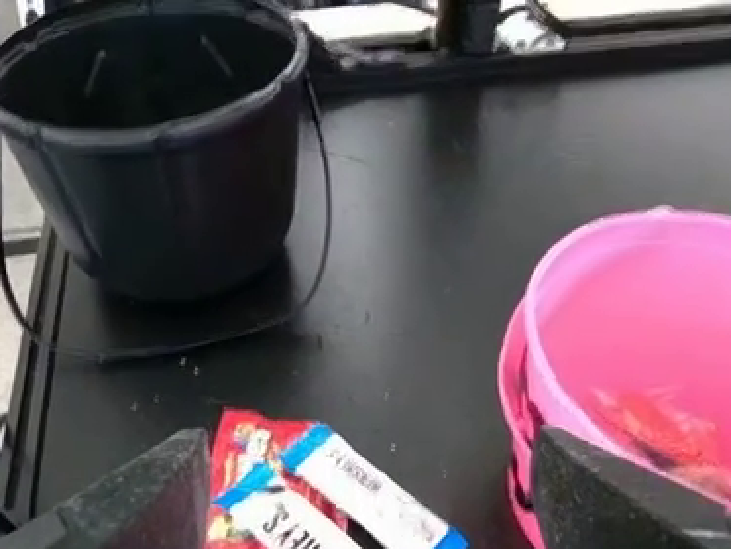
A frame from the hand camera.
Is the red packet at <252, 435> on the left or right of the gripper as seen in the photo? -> Left
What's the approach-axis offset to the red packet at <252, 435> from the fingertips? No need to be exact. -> 197 mm
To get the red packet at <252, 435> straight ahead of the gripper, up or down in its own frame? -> Down
